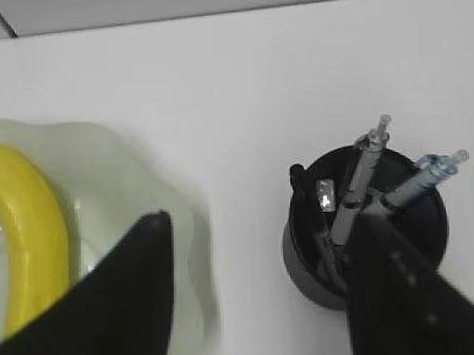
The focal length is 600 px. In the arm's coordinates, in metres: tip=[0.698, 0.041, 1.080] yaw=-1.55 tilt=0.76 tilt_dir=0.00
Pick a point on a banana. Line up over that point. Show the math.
Banana: pixel (6, 179)
Spot straight below the gripper: (241, 321)
Error right in the picture ≈ -0.151 m
Error up in the picture ≈ 0.082 m
Picture right, in the arm's axes = (cos(yaw), sin(yaw)) = (cos(-1.55), sin(-1.55)) = (0.021, -1.000)
Picture up, in the arm's axes = (-sin(yaw), cos(yaw)) = (1.000, 0.021)
Move = error right × picture right + error up × picture up = -0.151 × (0.021, -1.000) + 0.082 × (1.000, 0.021) = (0.079, 0.153) m
New position = tip + move = (0.698, 0.041) + (0.079, 0.153) = (0.777, 0.194) m
Length of the move = √(0.079² + 0.153²) = 0.172 m
Already lined up (within 0.02 m)? 0.172 ≥ 0.02, so no
